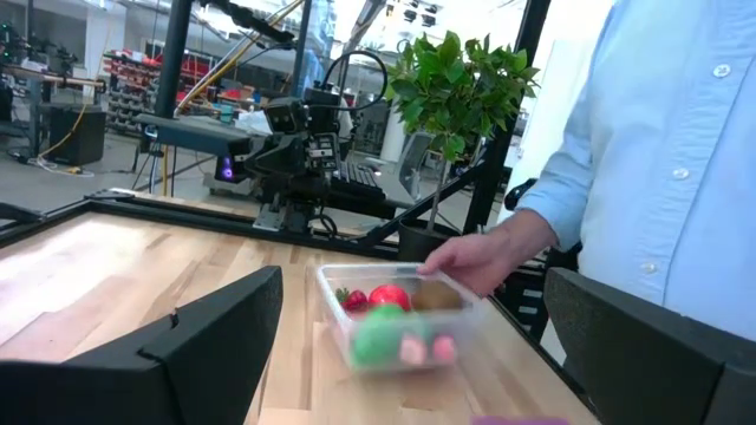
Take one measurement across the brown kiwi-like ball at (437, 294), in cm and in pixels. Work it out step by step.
Actual size: about 6.2 cm
Opposite edges: (411, 296), (458, 294)
Size in pixels = sqrt((458 - 411)^2 + (296 - 294)^2) = 47 px
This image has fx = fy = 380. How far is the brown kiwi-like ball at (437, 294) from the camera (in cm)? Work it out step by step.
Distance = focal length * actual size / size in pixels = 380 * 6.2 / 47 = 50.1 cm
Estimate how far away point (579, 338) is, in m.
0.091
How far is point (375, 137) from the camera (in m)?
4.103
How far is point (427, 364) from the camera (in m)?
0.418
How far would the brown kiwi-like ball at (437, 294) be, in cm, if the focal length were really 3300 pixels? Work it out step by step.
Distance = focal length * actual size / size in pixels = 3300 * 6.2 / 47 = 435.3 cm
